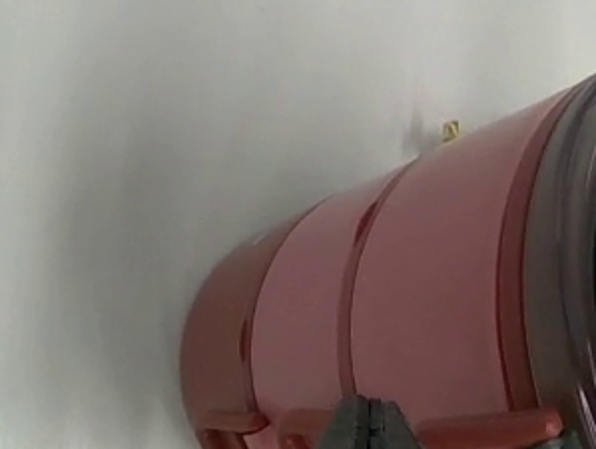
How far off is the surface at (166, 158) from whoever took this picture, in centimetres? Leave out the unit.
38.5
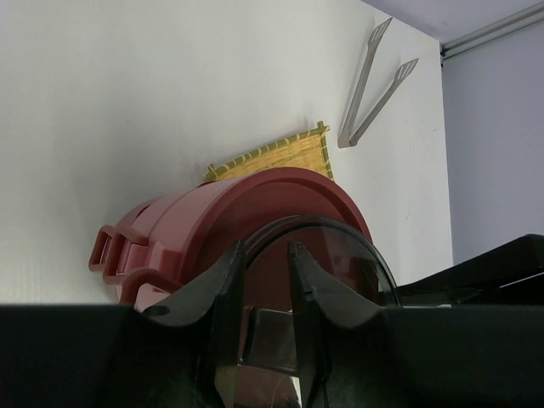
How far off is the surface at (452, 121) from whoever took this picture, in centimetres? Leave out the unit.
83.5
